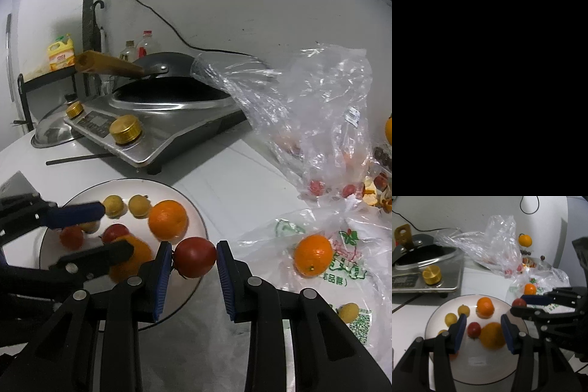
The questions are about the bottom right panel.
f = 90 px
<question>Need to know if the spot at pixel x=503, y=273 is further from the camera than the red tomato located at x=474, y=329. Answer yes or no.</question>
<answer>Yes</answer>
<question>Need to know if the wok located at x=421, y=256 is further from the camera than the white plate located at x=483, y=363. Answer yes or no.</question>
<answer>Yes</answer>
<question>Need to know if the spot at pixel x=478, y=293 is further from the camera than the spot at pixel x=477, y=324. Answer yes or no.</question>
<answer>Yes</answer>
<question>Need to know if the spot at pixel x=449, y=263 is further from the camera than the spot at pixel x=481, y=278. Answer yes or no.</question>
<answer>No</answer>
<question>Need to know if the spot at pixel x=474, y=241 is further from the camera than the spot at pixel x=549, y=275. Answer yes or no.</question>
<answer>Yes</answer>
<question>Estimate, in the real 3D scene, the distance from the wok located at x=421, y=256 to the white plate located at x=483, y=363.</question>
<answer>Around 0.322 m.</answer>
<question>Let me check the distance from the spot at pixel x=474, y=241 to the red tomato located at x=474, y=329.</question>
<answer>Roughly 0.377 m.</answer>
